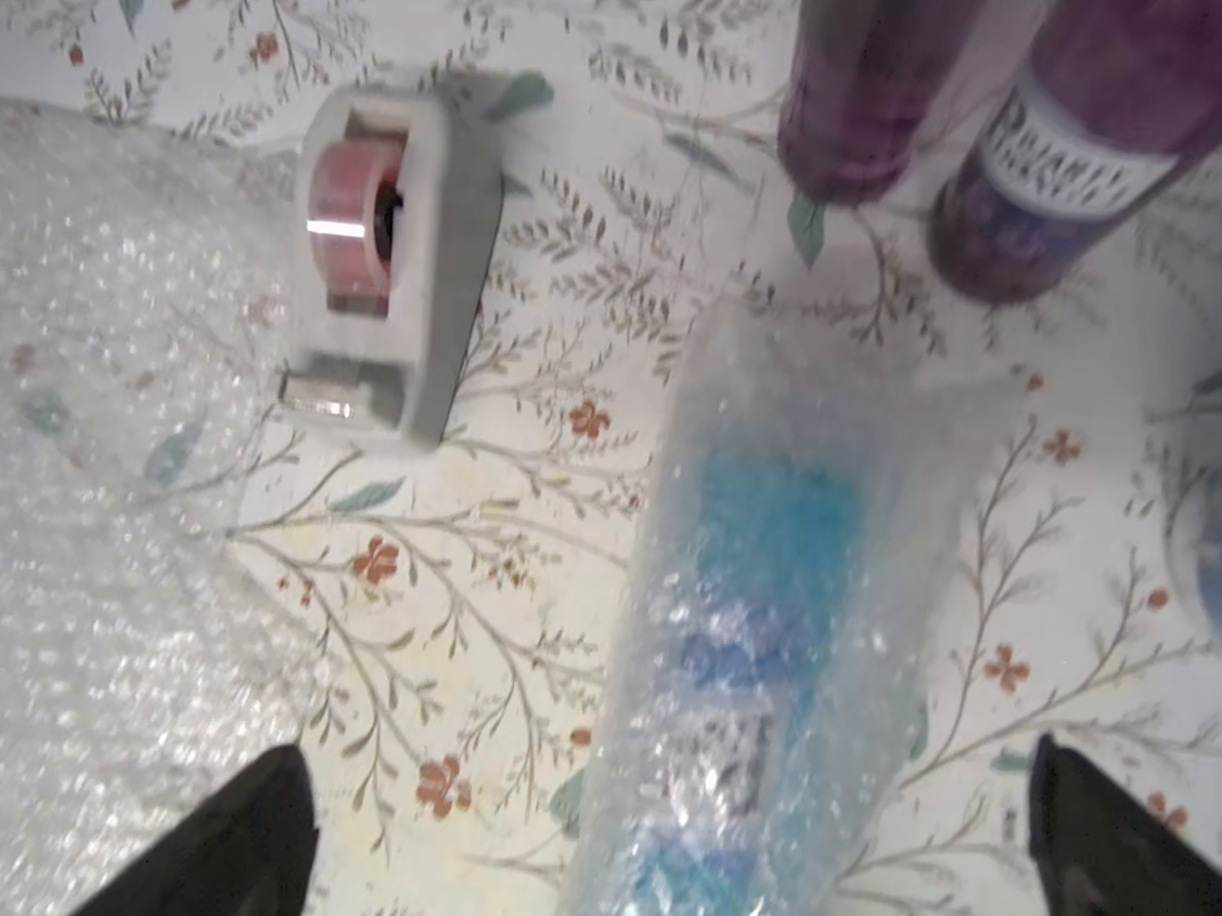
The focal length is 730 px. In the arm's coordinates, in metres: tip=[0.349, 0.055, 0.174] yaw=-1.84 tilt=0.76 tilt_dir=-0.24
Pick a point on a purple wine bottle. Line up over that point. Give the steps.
Purple wine bottle: pixel (1201, 4)
Going straight down, the gripper lands at: (696, 702)
Gap right in the image ~ 0.102 m
Gap up in the image ~ 0.131 m
Image right, in the arm's axes = (cos(yaw), sin(yaw)) = (cos(-1.84), sin(-1.84)) = (-0.266, -0.964)
Image up, in the arm's axes = (-sin(yaw), cos(yaw)) = (0.964, -0.266)
Move = gap right * image right + gap up * image up = 0.102 * (-0.266, -0.964) + 0.131 * (0.964, -0.266) = (0.099, -0.133) m
Goal = tip + move = (0.349, 0.055) + (0.099, -0.133) = (0.448, -0.078) m
Length of the move = sqrt(0.099**2 + (-0.133)**2) = 0.166 m
Lined up before moving (within 0.02 m)? 0.166 >= 0.02, so no
